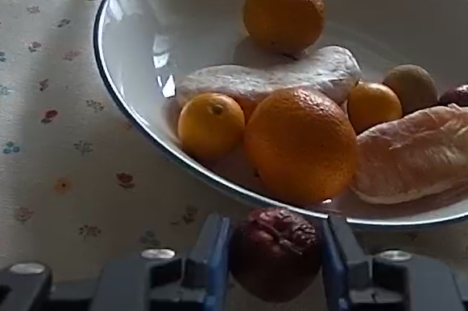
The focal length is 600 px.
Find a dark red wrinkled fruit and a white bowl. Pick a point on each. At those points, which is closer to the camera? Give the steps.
Dark red wrinkled fruit: pixel (275, 259), depth ≈ 12.8 cm
White bowl: pixel (171, 13), depth ≈ 28.3 cm
Comparison: 12.8 < 28.3
Closer: dark red wrinkled fruit
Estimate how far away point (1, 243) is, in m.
0.188
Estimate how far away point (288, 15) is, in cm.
28.1
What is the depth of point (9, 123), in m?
0.231
